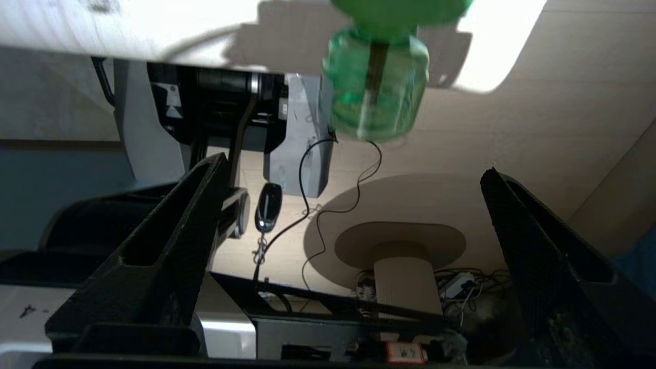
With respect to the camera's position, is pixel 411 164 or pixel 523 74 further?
pixel 411 164

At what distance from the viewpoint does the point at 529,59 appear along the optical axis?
39.72 inches

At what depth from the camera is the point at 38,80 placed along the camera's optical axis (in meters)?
1.131

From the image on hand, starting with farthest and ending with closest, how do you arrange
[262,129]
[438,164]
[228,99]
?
[438,164] → [262,129] → [228,99]

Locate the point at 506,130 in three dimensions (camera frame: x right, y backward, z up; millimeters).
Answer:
(637, -1188, 188)

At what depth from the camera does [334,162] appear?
1.296 metres

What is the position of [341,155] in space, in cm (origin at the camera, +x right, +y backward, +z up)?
(4.2, -127.1, 10.6)

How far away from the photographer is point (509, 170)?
1.291 m

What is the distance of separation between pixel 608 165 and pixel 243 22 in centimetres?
156.7

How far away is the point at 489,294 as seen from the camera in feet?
6.573

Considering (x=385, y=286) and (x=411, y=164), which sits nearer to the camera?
(x=411, y=164)

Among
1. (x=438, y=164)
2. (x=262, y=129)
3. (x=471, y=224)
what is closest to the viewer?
(x=262, y=129)

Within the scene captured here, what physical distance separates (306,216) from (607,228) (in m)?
1.219

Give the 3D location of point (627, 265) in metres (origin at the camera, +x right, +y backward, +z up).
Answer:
(1.027, -1.124, -0.290)

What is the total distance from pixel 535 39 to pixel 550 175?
608 mm

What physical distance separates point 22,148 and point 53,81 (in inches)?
15.33

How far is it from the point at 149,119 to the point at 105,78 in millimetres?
142

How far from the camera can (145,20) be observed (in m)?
0.200

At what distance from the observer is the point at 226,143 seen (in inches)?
36.20

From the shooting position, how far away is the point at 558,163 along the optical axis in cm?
128.0

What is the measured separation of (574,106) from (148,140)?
4.540 ft

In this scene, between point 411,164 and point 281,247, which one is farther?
point 281,247

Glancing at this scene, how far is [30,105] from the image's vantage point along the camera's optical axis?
47.35 inches
